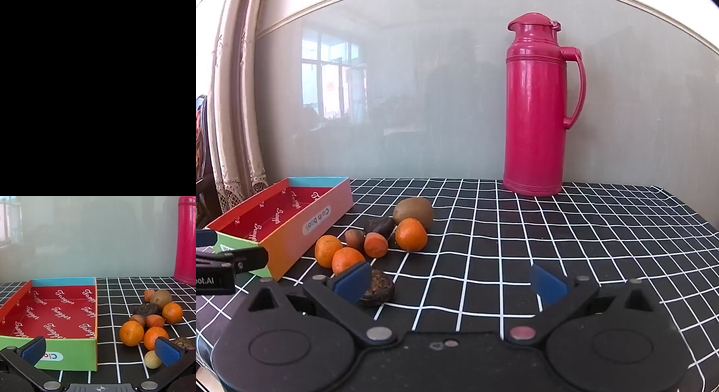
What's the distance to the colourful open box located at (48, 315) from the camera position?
34.5 cm
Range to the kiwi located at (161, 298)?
32.2 cm
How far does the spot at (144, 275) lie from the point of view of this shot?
61.6 cm
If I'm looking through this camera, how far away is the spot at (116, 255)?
58.7 cm
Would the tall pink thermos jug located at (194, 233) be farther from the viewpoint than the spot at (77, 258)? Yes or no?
no
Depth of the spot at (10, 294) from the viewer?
46.7 cm
